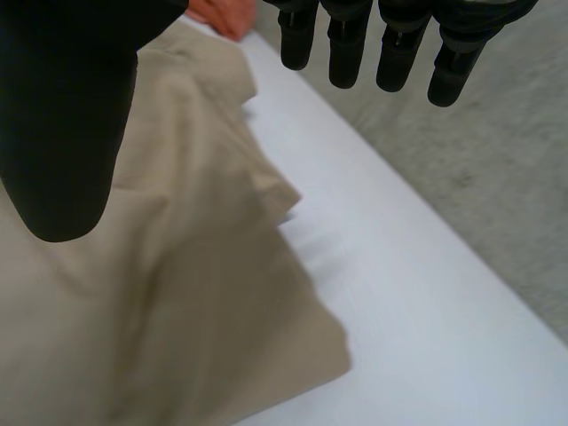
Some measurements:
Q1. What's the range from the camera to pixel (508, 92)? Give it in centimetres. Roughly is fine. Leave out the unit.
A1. 52

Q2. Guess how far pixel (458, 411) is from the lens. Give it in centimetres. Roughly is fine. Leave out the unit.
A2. 31

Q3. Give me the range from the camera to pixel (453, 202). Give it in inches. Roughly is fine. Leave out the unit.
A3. 24

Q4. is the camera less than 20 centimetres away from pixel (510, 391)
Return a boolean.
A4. false

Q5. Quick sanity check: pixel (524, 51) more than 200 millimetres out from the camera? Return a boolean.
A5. true

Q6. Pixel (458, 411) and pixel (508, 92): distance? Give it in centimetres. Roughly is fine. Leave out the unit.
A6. 46

